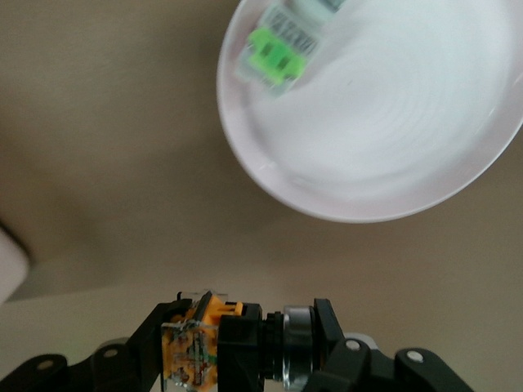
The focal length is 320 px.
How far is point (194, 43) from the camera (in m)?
0.213
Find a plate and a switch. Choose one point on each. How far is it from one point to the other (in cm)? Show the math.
Plate: pixel (392, 130), depth ≈ 21.8 cm
Switch: pixel (209, 344), depth ≈ 12.9 cm
Difference across the image ≈ 15.4 cm
Depth difference = 21.8 - 12.9 = 8.9 cm
Straight-line distance = √(difference across the image² + depth difference²) = √(15.4² + 8.9²) = 17.8 cm
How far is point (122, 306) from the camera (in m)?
0.424
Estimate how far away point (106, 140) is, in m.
0.273
